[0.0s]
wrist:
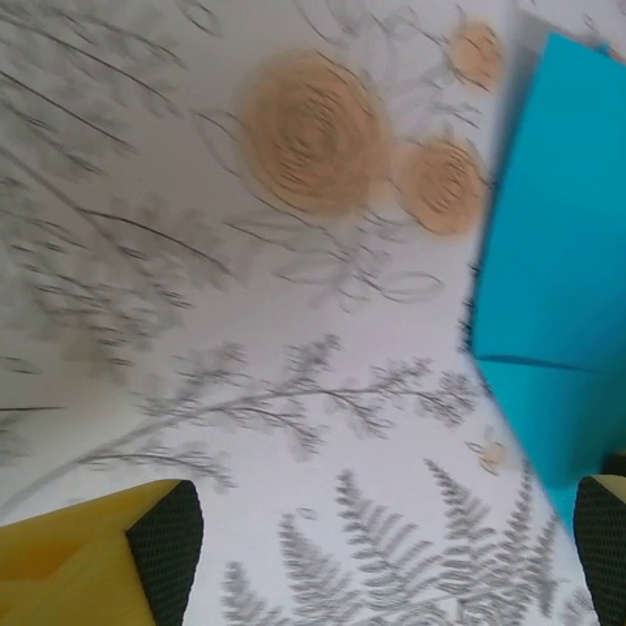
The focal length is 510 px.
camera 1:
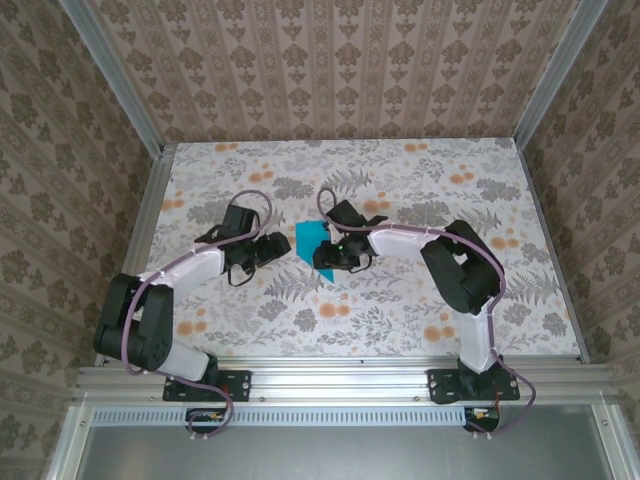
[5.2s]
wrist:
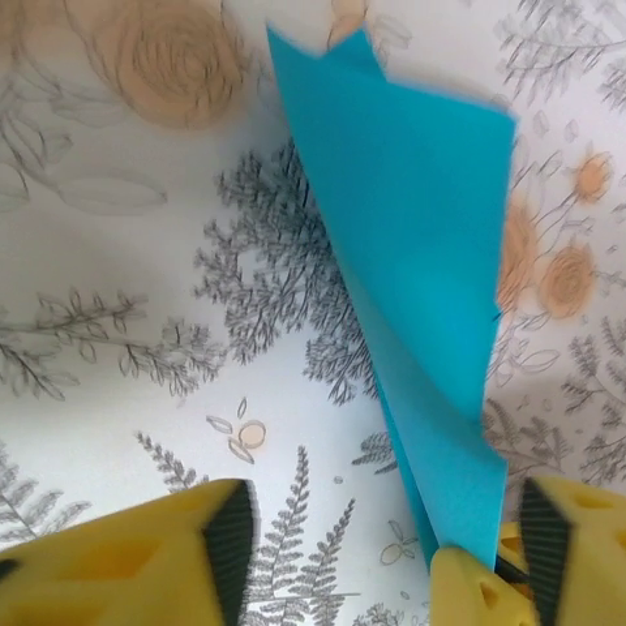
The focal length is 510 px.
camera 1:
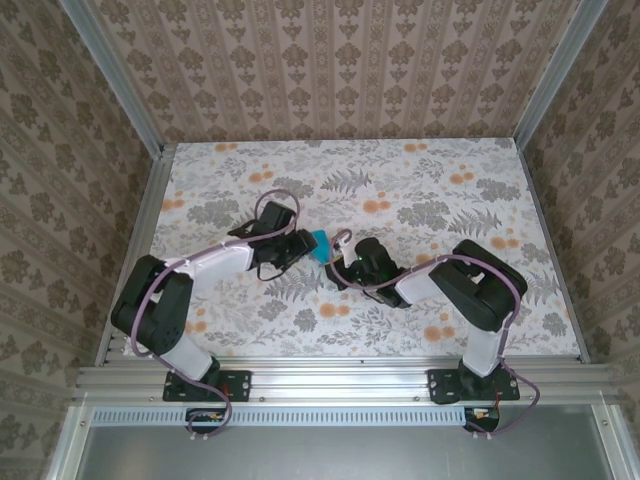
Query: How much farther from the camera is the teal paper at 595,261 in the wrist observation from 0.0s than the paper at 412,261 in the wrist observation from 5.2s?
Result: 4.0 centimetres
